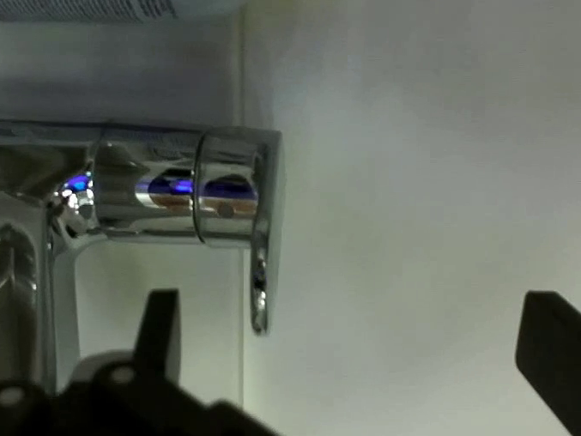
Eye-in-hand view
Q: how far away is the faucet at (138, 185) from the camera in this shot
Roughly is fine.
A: I'd say 10in.
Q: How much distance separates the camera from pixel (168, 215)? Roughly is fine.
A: Pixel (168, 215) sits about 11in away.
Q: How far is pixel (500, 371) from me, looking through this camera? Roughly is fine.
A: I'd estimate 15in.
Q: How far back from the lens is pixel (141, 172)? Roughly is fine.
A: I'd estimate 10in.
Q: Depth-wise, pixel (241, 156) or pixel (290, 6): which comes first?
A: Going with pixel (241, 156).
